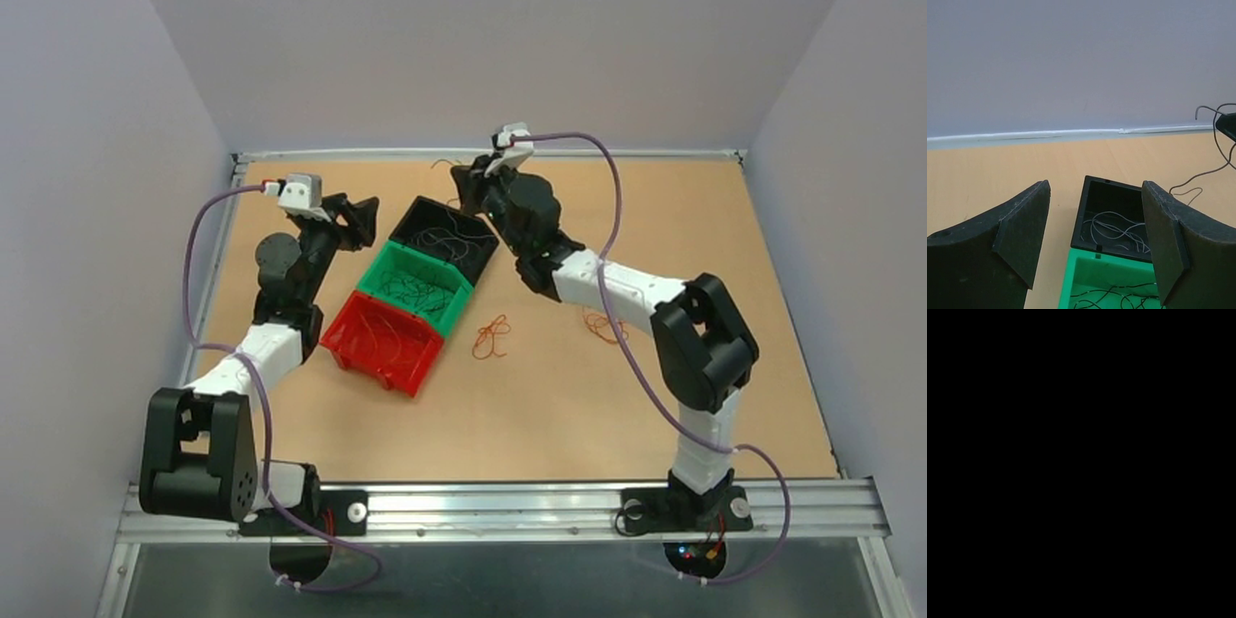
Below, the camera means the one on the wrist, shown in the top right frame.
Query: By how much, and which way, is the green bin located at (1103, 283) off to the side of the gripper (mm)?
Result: right 4
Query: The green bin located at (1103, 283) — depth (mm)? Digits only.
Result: 328
